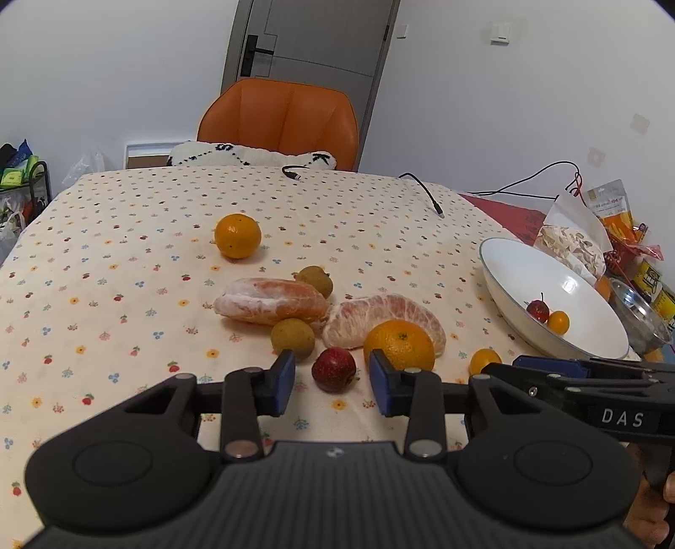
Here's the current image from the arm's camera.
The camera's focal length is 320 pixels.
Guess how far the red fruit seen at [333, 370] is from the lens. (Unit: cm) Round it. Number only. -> 16
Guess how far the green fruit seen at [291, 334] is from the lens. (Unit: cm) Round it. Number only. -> 17
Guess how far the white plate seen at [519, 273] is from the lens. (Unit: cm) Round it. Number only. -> 33
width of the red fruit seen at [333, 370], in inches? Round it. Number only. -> 1
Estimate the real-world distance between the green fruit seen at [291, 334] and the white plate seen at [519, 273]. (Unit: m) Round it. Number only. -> 0.29
